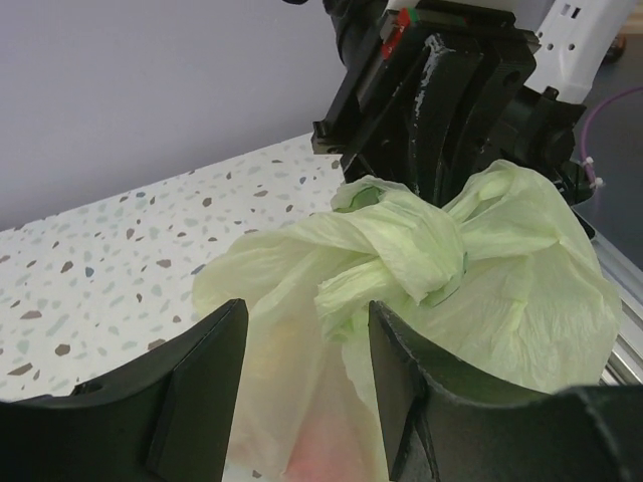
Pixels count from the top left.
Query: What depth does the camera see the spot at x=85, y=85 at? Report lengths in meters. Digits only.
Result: 0.525
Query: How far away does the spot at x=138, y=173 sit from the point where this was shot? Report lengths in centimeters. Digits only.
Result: 63.3
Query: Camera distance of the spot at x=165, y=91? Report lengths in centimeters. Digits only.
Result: 56.3
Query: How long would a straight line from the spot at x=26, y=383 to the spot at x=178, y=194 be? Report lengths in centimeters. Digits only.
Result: 29.9
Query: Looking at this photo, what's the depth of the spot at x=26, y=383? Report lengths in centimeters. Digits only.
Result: 41.7
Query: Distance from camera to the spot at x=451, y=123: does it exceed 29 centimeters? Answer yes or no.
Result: no
